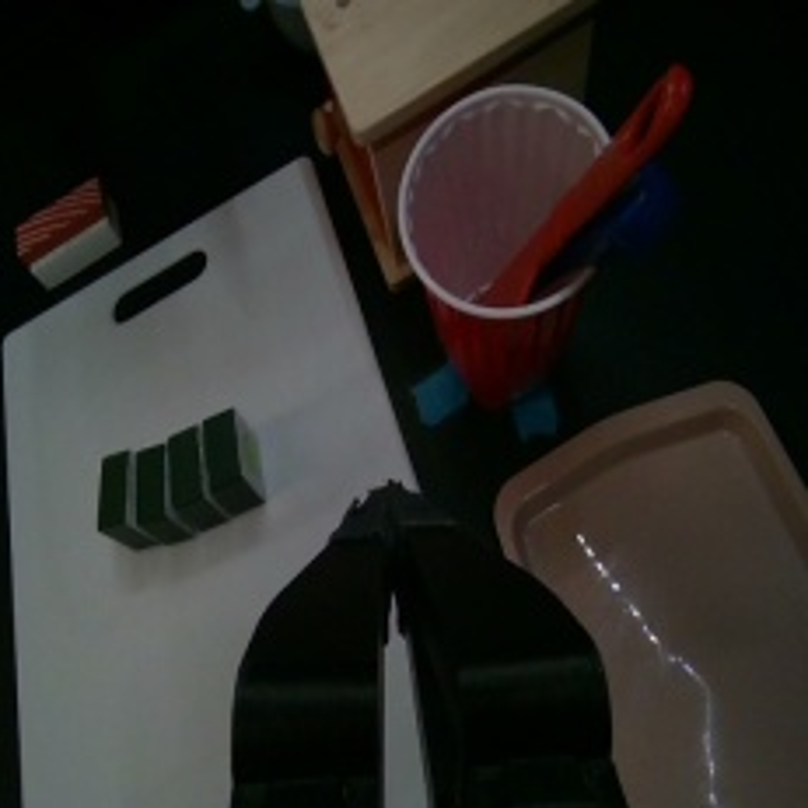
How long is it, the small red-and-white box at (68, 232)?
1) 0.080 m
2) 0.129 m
1
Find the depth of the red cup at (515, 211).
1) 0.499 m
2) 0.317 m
2
